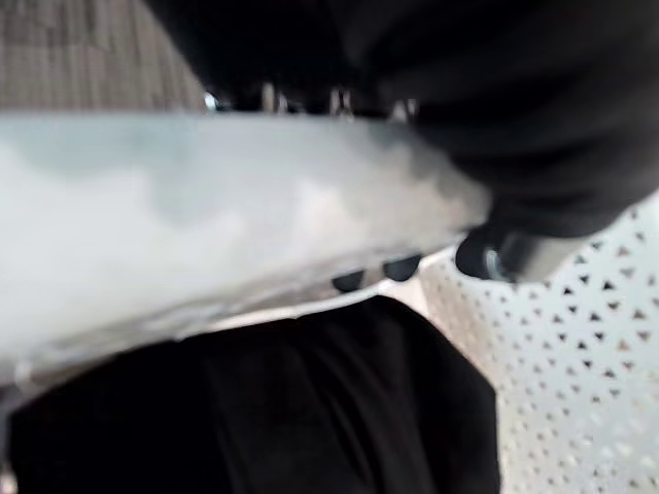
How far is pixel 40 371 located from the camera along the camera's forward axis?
2.60 inches

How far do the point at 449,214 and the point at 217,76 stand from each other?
6.4 cm

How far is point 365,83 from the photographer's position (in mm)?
68

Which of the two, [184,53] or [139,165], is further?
[184,53]

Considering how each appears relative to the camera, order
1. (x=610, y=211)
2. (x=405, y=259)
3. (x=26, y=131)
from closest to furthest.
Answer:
(x=26, y=131), (x=610, y=211), (x=405, y=259)

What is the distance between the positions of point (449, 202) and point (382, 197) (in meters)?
0.022

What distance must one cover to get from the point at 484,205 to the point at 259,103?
7.2 centimetres

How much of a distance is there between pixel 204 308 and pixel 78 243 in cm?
2.6

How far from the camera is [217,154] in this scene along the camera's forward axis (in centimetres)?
4.8

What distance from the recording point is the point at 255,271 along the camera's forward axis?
0.061 metres

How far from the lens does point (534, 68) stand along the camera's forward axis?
44 mm

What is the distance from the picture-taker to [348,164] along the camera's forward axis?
0.198 ft

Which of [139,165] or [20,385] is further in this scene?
[20,385]

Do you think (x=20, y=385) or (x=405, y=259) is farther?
(x=405, y=259)

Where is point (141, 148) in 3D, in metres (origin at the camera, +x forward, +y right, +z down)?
(0.044, -0.028, -0.015)

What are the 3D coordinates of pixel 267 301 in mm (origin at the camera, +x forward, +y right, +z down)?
(95, -22, 14)

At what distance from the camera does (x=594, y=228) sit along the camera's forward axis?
6.6 centimetres

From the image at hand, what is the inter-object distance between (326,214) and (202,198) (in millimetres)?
23

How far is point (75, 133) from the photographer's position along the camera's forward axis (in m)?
0.041

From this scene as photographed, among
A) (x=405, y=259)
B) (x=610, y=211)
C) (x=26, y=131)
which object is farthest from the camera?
(x=405, y=259)

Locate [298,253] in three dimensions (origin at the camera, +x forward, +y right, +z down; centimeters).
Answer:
(6.3, -0.8, 0.0)

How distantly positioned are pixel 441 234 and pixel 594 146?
0.038m

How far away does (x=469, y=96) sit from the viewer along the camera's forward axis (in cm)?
5.2
